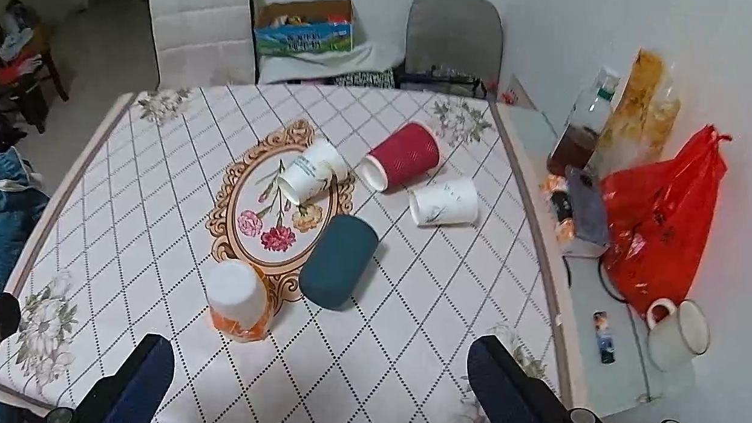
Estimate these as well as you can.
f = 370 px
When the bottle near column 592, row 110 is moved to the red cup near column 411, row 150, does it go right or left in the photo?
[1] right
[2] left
2
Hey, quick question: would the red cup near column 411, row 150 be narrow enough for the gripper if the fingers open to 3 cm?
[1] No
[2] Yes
1
